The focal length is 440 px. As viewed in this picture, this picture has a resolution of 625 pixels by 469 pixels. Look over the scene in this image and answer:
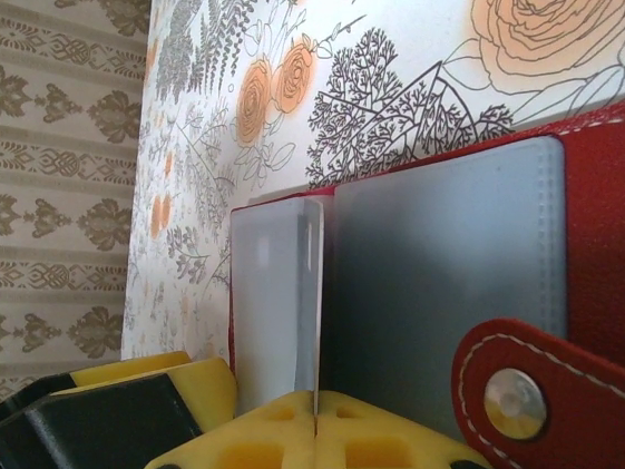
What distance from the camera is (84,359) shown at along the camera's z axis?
1.829 feet

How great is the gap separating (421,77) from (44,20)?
59.2 cm

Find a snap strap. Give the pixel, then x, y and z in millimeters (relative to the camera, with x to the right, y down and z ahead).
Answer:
[511, 404], at (27, 23, 58)

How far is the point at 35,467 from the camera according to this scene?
0.115 metres

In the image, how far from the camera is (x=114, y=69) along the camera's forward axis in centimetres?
56.9

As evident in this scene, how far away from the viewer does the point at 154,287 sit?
36.6 cm

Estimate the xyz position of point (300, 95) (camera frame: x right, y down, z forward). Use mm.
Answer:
(-5, -52, 164)

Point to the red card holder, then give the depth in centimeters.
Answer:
(607, 202), 5.9 centimeters

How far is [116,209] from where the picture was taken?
0.573 m

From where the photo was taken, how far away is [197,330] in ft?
0.825

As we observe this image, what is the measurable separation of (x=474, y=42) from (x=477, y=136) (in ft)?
0.070

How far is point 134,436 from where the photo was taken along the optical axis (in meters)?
0.125

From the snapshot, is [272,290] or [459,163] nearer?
[459,163]

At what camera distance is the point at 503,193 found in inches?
2.86

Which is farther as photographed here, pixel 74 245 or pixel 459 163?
pixel 74 245

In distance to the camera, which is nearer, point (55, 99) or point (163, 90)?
point (163, 90)

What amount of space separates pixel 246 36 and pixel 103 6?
0.458 metres

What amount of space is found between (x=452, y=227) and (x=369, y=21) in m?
0.079

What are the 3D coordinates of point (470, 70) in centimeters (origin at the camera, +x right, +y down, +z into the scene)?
(3.4, -3.6, 9.5)
